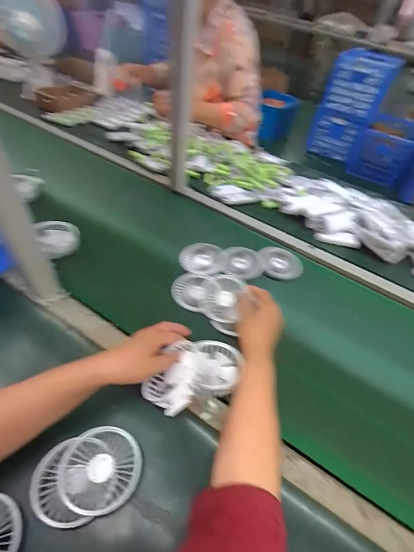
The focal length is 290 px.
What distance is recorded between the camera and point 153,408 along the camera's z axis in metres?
0.417

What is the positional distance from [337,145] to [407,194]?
69.2 cm

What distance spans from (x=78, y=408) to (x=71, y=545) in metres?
0.147

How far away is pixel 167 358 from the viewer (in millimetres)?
409

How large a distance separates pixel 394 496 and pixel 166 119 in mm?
1058

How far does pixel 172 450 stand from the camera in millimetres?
387

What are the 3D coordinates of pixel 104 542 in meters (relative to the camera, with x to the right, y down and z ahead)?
(-0.115, 0.301, 0.330)

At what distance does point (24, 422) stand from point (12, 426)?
11mm

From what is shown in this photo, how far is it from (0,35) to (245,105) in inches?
45.83

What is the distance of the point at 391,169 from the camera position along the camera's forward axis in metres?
2.349

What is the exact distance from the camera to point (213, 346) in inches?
18.74

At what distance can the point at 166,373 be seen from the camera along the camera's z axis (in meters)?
0.400

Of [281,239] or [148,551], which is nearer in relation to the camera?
[148,551]

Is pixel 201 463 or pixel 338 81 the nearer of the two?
pixel 201 463

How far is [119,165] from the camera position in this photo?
857 millimetres

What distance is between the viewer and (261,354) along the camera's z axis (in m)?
0.422

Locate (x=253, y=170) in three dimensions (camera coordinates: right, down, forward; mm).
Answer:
(131, -295, 828)

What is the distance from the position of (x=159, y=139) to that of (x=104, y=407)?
77.0cm

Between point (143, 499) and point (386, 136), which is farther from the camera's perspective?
point (386, 136)

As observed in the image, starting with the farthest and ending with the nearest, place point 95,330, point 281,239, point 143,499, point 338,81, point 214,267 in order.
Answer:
point 338,81 → point 281,239 → point 214,267 → point 95,330 → point 143,499

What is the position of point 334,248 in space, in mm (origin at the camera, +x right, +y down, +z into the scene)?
(302, -65, 691)

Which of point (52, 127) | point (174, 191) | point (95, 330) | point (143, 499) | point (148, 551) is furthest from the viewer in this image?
point (52, 127)

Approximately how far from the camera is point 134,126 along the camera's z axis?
98.5cm
